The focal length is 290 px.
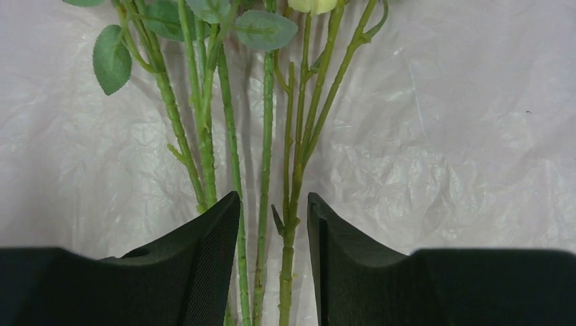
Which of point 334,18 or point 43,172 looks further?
point 43,172

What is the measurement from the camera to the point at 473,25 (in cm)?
15.5

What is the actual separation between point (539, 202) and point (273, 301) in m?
0.17

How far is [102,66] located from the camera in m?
0.14

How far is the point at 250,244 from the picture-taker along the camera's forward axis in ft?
0.60

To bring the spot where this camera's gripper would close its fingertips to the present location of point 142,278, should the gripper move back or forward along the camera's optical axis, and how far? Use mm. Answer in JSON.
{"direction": "back", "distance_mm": 102}

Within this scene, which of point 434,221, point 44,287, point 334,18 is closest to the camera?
point 44,287

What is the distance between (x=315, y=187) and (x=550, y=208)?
0.13m

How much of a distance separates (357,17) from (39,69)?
0.18 m

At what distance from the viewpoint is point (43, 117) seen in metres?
0.17

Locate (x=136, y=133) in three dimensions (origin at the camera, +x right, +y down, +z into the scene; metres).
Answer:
(-0.088, -0.016, 0.171)

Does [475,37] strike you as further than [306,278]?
No

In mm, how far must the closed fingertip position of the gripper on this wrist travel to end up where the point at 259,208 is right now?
31

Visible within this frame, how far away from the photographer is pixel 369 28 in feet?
0.52

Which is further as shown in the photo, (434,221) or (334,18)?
(434,221)

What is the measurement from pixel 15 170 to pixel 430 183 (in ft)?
0.81

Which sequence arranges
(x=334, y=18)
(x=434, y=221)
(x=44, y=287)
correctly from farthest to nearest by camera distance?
(x=434, y=221) → (x=334, y=18) → (x=44, y=287)

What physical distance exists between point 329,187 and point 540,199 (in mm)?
116

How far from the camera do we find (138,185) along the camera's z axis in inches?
6.91

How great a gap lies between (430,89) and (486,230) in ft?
0.29

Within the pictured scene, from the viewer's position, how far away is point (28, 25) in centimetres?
16.5

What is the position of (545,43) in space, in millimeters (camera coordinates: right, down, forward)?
(136, -62, 152)

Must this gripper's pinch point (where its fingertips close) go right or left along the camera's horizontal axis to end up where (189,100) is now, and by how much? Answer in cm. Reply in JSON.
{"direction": "left", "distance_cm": 4.7}

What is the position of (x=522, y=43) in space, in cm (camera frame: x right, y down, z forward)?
(12.6, -6.2, 15.3)

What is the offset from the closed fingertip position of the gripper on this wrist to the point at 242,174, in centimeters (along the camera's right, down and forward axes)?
(-2.0, -1.2, 2.5)

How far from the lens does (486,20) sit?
154 mm

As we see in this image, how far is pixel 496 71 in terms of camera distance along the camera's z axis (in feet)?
0.51
